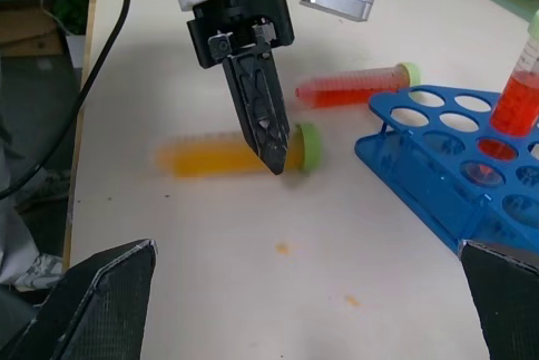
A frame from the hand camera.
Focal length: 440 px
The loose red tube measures 27 millimeters across.
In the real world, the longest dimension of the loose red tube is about 111 millimeters.
